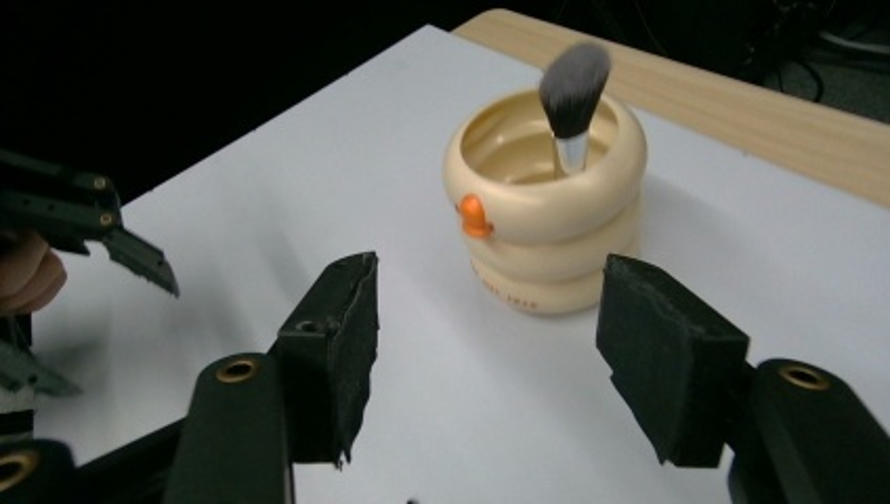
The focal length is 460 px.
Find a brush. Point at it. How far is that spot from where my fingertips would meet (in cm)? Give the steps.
Where the fingertips would meet: pixel (480, 278), depth ~ 11.2 cm
Brush: pixel (576, 74), depth ~ 16.1 cm
Forward = object depth - fingertip depth = 16.1 - 11.2 = 4.9 cm
Right of the fingertips ~ 3.8 cm
Down from the fingertips ~ -6.9 cm
Distance = sqrt(forward**2 + right**2 + down**2) = sqrt(4.9**2 + 3.8**2 + (-6.9)**2) = 9.3 cm
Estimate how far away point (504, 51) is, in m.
0.53
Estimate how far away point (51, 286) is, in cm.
27.1
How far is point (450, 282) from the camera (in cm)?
30.9
